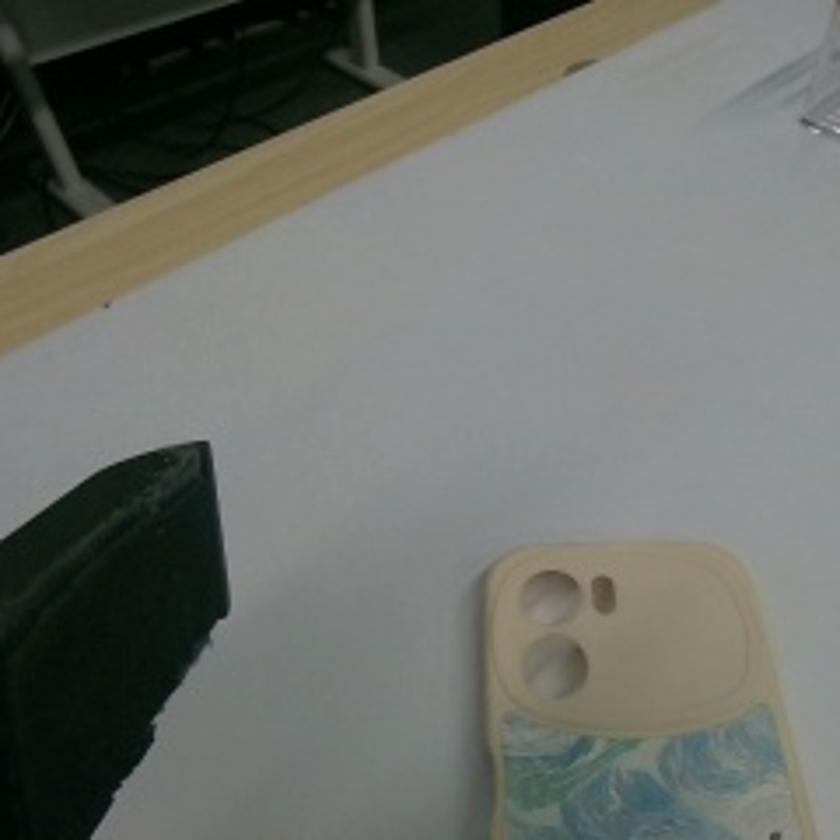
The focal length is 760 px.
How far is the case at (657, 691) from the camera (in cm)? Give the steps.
Actual size ≈ 8.2 cm
Edges: (488, 691), (778, 691)
Apparent size = 778 − 488 = 290 px
Distance from the camera = focal length × actual size / apparent size = 760 × 8.2 / 290 = 21.5 cm
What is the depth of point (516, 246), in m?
0.354
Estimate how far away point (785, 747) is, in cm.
20.5
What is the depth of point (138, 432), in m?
0.276
